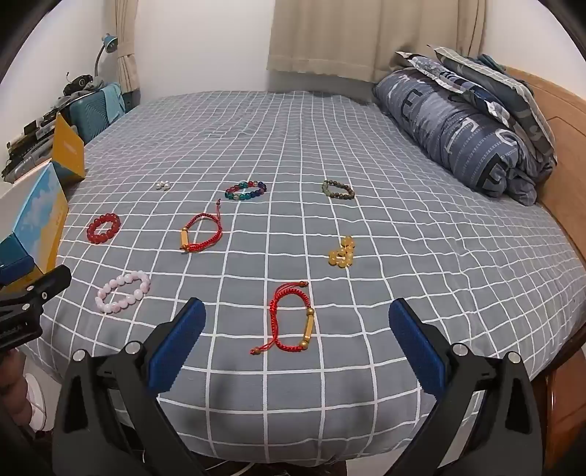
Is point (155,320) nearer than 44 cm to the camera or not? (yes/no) Yes
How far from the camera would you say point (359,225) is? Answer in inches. 13.1 in
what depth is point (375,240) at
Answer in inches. 12.3 in
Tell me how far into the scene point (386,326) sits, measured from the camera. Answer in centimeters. 21.2 cm
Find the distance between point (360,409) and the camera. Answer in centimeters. 14.9 cm
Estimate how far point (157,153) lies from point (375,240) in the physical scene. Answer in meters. 0.596 m
